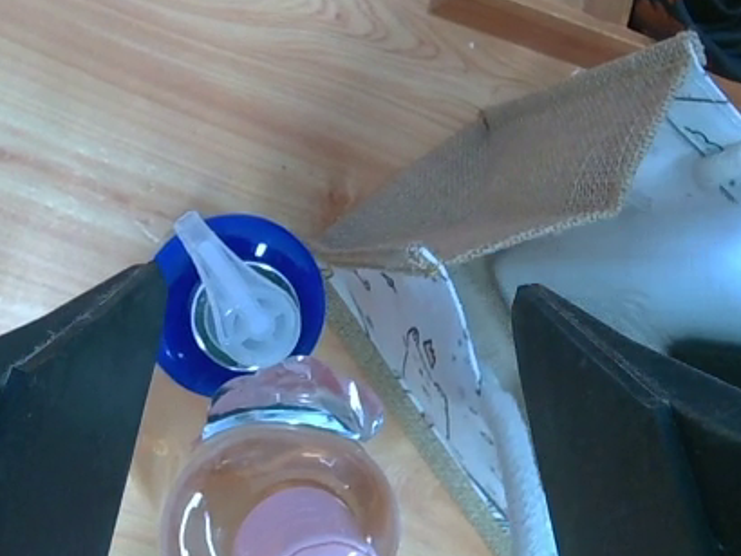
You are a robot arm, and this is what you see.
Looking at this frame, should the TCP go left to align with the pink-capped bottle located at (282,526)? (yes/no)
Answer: yes
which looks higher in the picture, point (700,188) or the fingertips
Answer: point (700,188)
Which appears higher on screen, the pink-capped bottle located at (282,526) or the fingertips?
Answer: the fingertips
